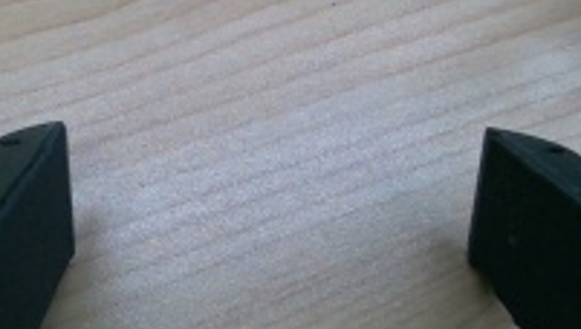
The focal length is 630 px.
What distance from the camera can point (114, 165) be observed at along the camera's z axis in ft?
0.368

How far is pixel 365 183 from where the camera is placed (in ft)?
0.386

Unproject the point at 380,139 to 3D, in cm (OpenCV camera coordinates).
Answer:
(1.7, -0.5, 12.2)

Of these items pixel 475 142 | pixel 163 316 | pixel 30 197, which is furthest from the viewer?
pixel 475 142

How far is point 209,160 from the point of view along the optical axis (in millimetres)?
115

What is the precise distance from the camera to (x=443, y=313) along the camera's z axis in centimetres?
10.9

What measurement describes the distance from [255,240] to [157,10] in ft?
0.177

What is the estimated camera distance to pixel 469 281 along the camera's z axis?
11.2 centimetres

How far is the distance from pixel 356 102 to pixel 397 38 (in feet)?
0.061

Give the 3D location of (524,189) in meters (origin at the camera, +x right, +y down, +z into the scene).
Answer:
(0.030, 0.003, 0.085)

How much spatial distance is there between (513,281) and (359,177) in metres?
0.036

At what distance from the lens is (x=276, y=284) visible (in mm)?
107

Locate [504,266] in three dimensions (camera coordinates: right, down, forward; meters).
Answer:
(0.029, 0.014, 0.091)

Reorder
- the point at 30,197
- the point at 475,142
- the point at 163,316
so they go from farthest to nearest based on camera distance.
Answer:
1. the point at 475,142
2. the point at 163,316
3. the point at 30,197

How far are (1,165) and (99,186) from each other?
1.38 inches

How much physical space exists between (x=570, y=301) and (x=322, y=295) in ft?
0.133

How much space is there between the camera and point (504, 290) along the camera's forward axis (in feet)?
0.306

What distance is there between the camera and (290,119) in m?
0.121

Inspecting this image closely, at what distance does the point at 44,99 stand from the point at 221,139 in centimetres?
3.5

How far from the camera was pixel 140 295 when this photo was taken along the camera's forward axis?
103 mm

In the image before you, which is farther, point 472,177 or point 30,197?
point 472,177
